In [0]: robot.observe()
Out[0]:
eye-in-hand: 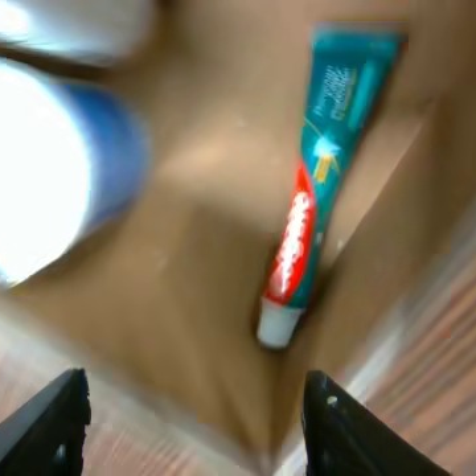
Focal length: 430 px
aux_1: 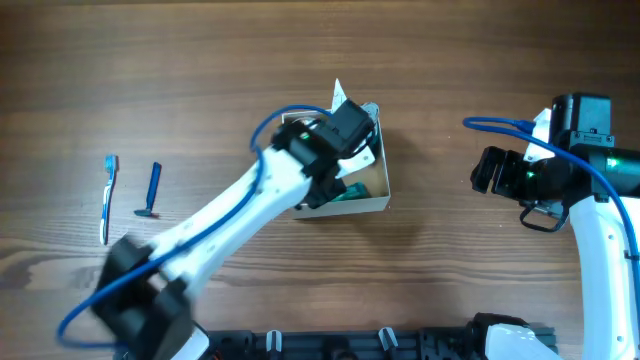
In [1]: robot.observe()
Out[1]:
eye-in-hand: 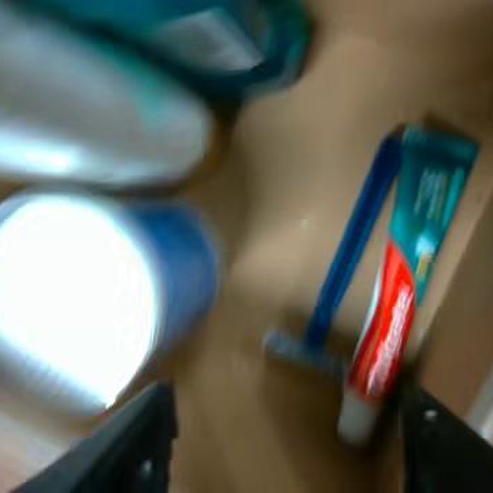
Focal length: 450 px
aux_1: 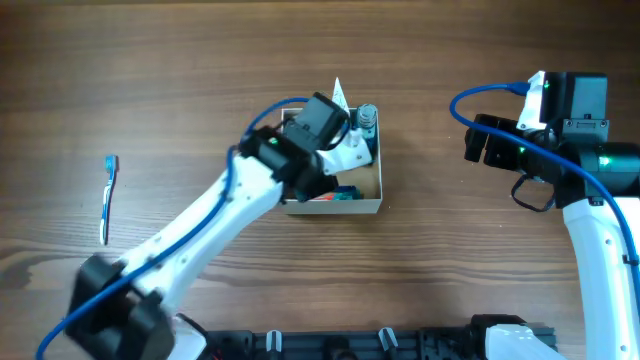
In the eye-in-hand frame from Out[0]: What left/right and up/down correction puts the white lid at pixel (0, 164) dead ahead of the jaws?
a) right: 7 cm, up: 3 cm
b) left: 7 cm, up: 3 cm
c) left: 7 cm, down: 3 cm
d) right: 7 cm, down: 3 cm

b)

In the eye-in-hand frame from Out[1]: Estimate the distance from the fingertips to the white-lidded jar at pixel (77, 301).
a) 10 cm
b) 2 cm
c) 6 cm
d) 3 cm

a)

